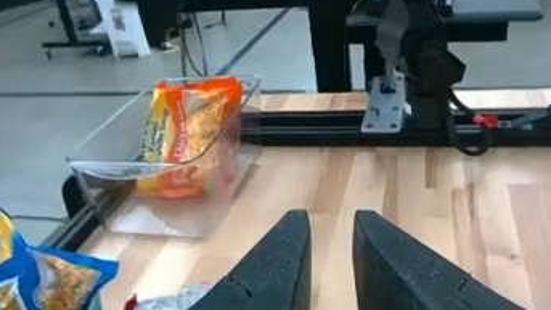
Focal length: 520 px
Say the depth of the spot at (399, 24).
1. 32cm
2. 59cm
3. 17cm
2
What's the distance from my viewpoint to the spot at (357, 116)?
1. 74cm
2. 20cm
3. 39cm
1
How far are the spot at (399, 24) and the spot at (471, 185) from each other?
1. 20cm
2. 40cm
1
